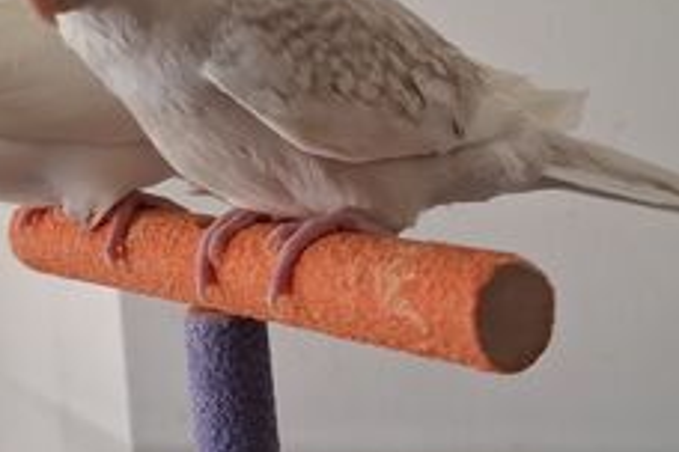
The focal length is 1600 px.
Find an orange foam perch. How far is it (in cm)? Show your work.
Position in the image: (323, 286)
Endpoints: (13, 239), (549, 322)
Size in the image = √((549 - 13)² + (322 - 239)²) = 542 px
Actual size ≈ 15.0 cm
Depth = focal length · actual size / size in the image = 1600 · 15.0 / 542 = 44.3 cm
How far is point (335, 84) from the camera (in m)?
0.46
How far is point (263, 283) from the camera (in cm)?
47.9
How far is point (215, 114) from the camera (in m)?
0.46
